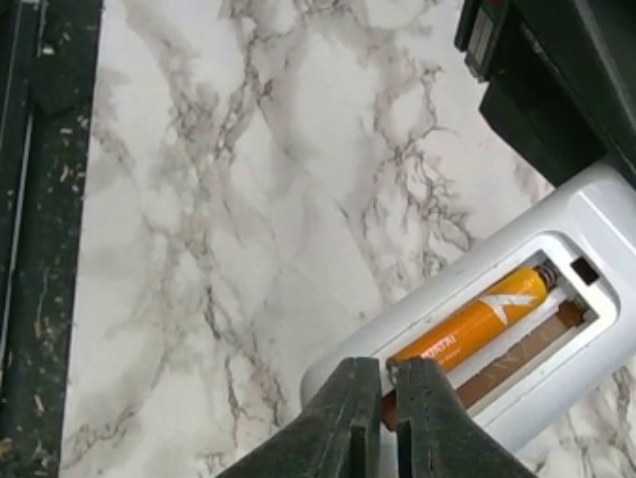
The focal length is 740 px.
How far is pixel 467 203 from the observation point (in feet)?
1.52

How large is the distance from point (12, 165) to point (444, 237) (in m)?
0.25

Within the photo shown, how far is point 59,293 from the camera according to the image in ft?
1.30

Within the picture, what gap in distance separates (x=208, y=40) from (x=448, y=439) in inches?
17.10

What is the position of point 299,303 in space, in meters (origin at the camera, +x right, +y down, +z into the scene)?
(-0.009, 0.036, 0.412)

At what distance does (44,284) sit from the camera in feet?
1.31

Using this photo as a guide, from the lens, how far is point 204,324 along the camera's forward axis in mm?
398

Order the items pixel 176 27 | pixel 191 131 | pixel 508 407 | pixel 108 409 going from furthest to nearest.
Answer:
1. pixel 176 27
2. pixel 191 131
3. pixel 108 409
4. pixel 508 407

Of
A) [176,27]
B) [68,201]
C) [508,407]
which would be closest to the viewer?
[508,407]

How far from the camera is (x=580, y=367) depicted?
0.16 m

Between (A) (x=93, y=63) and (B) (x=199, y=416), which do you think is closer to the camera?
(B) (x=199, y=416)

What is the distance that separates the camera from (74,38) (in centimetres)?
48.1

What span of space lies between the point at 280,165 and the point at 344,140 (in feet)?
0.15

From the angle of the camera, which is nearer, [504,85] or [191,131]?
[504,85]

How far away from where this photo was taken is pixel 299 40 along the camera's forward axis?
50.5 centimetres

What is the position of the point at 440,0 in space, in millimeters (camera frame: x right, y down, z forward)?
(92, -176, 550)

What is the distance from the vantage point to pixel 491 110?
0.23 meters

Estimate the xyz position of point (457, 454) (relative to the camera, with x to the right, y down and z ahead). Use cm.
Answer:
(1.7, 2.7, 8.9)

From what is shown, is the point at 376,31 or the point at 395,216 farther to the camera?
the point at 376,31

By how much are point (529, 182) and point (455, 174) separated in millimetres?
52

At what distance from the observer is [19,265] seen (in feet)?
1.32

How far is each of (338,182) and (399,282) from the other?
0.07 m

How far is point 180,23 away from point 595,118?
1.209ft
